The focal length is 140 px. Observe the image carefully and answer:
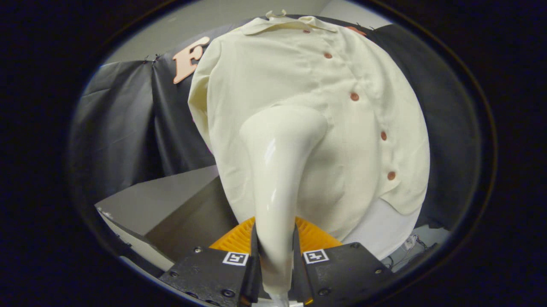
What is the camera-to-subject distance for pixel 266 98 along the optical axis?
170 mm

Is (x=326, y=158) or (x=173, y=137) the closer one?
(x=326, y=158)

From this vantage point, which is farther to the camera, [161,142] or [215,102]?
[161,142]

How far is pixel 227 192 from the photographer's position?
18.7 centimetres

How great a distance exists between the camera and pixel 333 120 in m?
0.17

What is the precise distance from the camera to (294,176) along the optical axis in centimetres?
12.2

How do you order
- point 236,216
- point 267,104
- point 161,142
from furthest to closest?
point 161,142, point 236,216, point 267,104

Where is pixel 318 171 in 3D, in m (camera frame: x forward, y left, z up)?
(0.176, -0.054, -0.018)

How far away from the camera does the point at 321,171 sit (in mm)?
176

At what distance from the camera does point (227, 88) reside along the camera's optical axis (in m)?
0.17

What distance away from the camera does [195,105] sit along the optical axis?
17.8 centimetres

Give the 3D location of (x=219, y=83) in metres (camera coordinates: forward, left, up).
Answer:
(0.170, 0.087, 0.132)

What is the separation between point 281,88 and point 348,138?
12.1 centimetres

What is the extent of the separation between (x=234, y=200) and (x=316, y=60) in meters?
0.28

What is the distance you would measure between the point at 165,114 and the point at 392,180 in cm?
84.6

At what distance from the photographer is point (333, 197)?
17.8cm

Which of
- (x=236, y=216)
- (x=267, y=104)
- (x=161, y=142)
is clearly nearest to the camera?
(x=267, y=104)

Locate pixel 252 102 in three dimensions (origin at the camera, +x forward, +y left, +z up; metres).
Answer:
(0.171, 0.033, 0.088)

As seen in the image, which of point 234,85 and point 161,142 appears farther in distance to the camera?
point 161,142

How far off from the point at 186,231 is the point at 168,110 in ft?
2.21

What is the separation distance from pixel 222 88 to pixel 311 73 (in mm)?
134

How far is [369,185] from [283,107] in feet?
0.58

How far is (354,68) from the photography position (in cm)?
16.5
